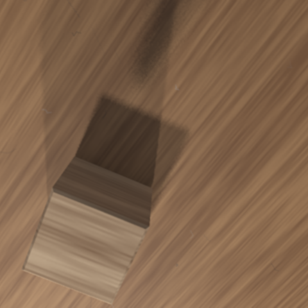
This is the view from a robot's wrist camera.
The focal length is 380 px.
How far is it from the point at (82,212) over to the block seen at (90,230)? I need it in m. Approx. 0.009 meters.
Which is farther from the spot the photo was taken from, the point at (305,106) or the point at (82,212)? The point at (305,106).
the depth at the point at (272,71)? I need it in m. Approx. 0.193 meters.
What is the distance between the camera and the point at (175,57)? I need it in m. Approx. 0.192 meters.
distance the point at (175,57) and the point at (149,119)
I need it in m. Approx. 0.034 meters.
Which is closer to where the photo was taken from, the point at (149,119) or the block seen at (90,230)? The block seen at (90,230).
